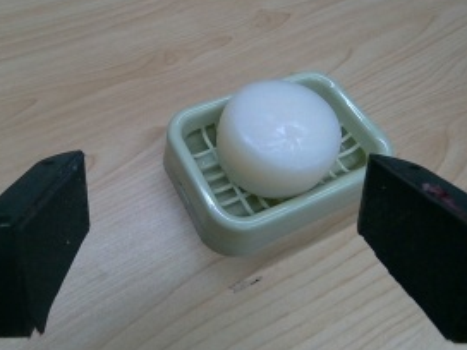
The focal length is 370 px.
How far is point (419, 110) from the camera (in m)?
0.283
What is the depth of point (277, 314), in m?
0.194
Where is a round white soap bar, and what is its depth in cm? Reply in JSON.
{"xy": [278, 129], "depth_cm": 19.4}
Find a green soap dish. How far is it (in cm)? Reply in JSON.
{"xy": [241, 220], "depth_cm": 18.7}
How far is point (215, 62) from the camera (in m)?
0.295
